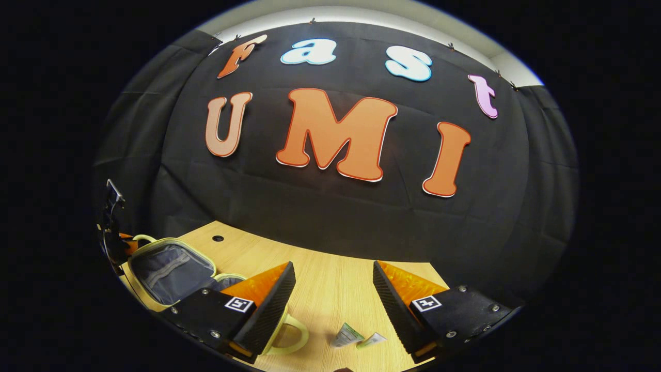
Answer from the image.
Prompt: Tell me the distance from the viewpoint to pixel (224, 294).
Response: roughly 6.7 cm

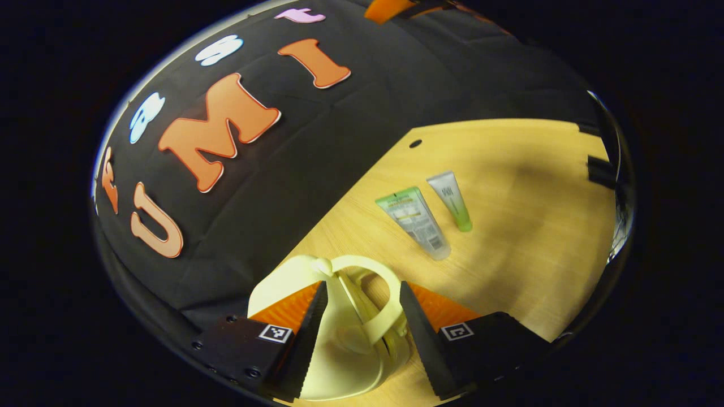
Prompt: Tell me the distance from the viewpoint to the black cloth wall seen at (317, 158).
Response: roughly 51.6 cm

